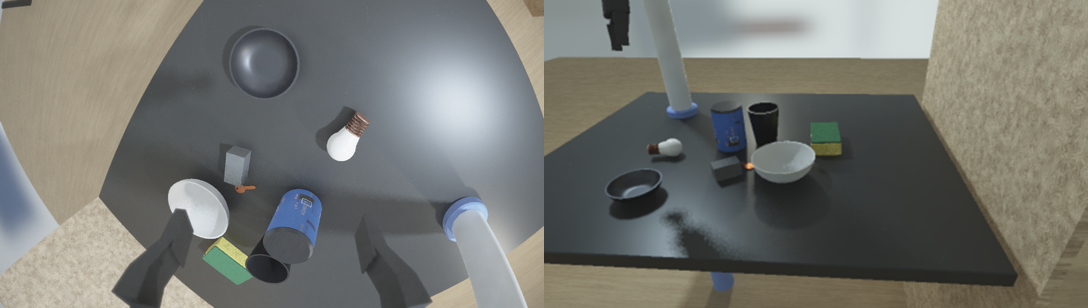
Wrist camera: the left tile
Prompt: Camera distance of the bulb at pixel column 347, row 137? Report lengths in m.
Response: 0.32 meters

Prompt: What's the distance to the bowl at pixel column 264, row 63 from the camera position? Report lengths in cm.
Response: 34 centimeters

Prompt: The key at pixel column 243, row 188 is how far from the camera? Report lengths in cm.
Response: 44 centimeters

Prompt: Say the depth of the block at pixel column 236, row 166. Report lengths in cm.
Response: 39 centimeters

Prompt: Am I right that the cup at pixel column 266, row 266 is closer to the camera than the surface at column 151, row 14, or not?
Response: Yep

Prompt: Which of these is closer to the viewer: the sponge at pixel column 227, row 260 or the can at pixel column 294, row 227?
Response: The can

